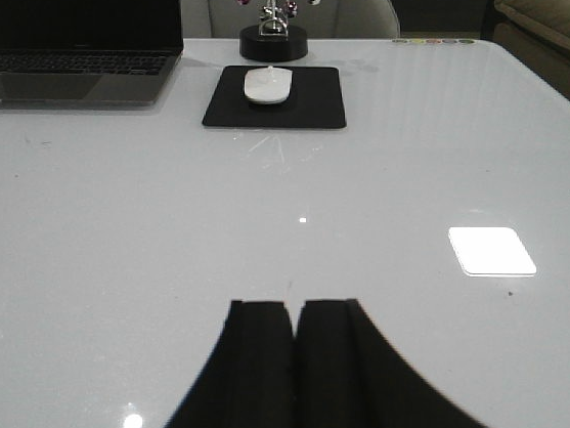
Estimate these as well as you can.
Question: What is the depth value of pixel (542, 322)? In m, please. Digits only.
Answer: 0.327

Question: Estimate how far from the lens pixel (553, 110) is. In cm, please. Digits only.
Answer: 60.8

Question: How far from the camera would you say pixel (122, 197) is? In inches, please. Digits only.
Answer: 17.5

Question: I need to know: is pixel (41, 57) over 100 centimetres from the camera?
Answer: No.

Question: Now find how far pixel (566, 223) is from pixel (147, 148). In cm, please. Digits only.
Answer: 39.3

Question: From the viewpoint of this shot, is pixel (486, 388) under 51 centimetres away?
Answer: Yes.

